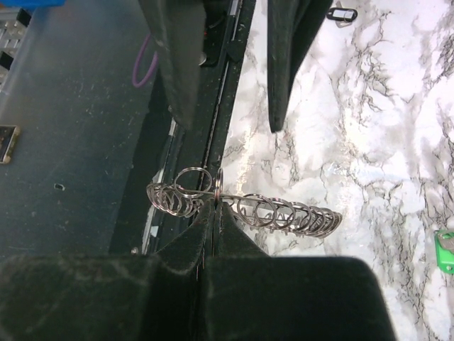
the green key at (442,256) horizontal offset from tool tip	26 cm to the right
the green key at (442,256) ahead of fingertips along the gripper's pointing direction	5 cm
